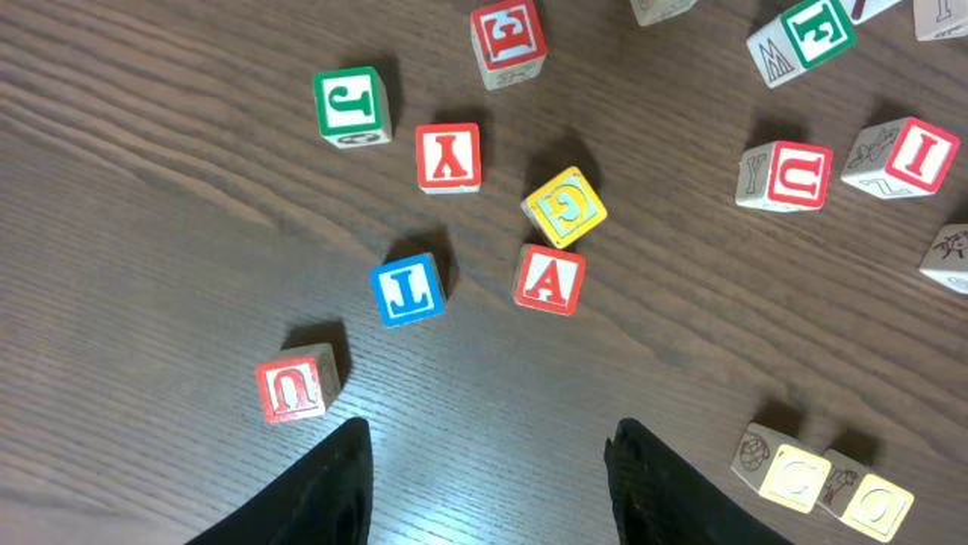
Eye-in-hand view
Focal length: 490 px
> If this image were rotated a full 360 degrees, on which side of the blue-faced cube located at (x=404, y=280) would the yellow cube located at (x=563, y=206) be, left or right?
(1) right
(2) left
(1)
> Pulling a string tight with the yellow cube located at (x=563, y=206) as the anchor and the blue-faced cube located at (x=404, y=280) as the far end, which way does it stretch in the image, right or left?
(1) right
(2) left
(2)
